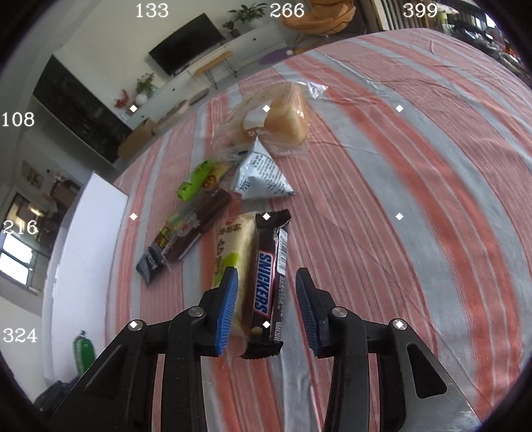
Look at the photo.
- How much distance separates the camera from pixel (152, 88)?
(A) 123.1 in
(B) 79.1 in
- B
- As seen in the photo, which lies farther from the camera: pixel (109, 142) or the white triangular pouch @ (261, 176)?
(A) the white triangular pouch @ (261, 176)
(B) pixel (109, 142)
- B
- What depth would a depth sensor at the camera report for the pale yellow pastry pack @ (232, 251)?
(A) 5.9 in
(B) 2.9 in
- A
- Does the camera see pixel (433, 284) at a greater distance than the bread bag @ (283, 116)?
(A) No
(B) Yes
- A
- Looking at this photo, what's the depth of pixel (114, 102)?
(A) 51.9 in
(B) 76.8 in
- B
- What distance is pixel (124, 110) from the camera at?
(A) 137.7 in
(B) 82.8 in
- B
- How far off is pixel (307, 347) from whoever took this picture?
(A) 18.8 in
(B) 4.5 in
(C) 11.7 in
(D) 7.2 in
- B
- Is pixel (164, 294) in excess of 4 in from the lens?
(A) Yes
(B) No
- A
